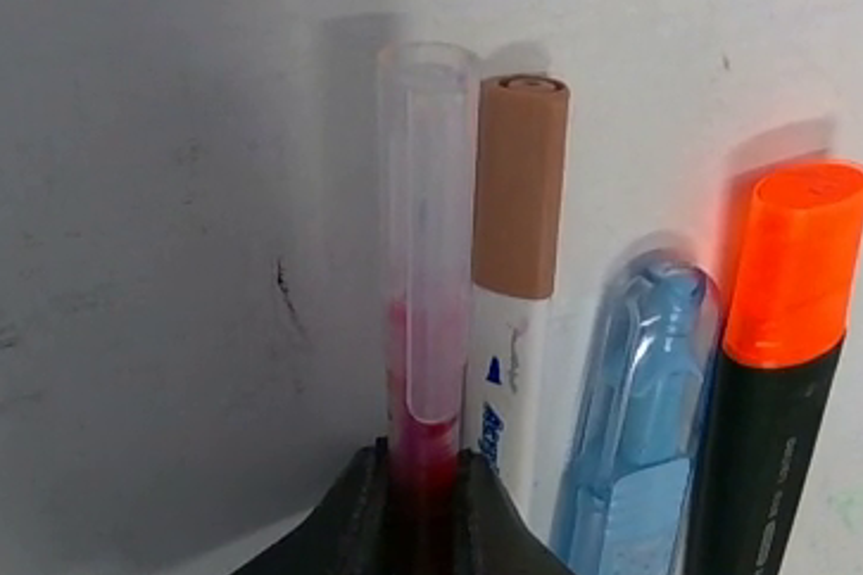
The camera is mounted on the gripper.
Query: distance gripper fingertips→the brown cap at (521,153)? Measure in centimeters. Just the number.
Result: 5.2
